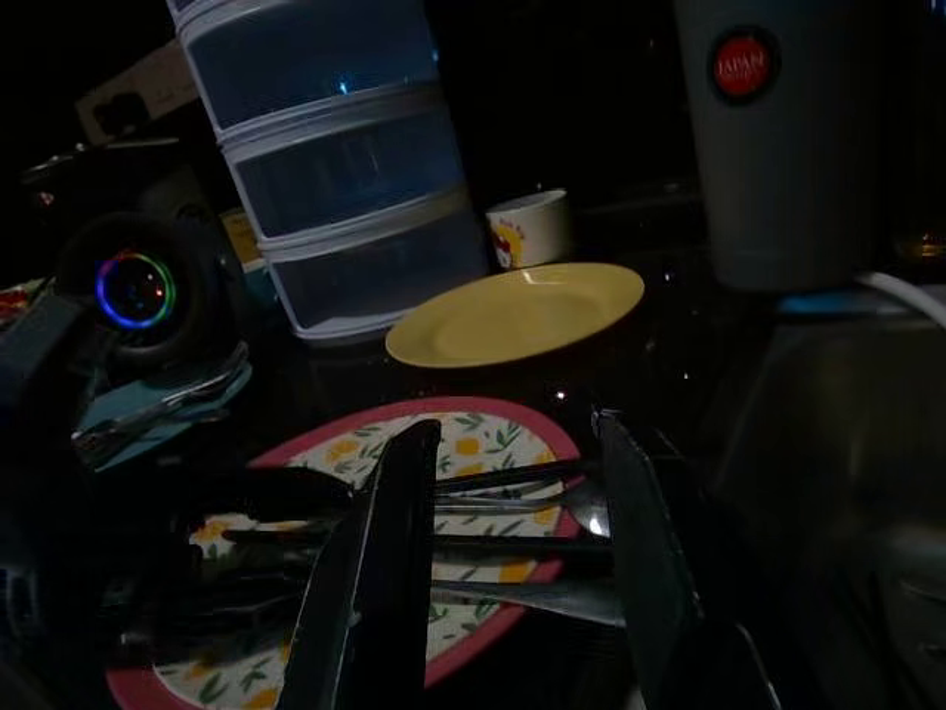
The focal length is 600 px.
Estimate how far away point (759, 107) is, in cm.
38.3
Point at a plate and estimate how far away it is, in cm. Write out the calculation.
Position in the image: (510, 317)
Opposite edges: (388, 347), (642, 283)
Size in the image = sqrt((642 - 388)^2 + (347 - 283)^2) = 262 px
Real size: about 21.0 cm
Depth = focal length * real size / size in the image = 600 * 21.0 / 262 = 48.1 cm
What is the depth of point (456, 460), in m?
0.312
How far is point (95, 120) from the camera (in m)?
1.012
